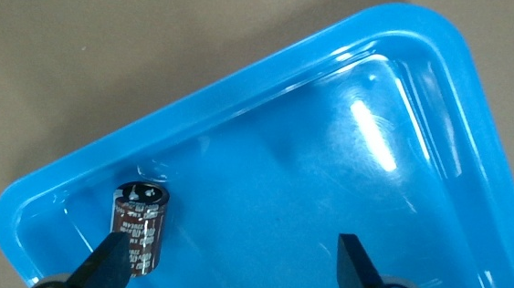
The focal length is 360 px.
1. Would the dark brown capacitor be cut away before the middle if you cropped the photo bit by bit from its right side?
no
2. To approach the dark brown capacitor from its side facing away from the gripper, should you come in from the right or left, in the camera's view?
left
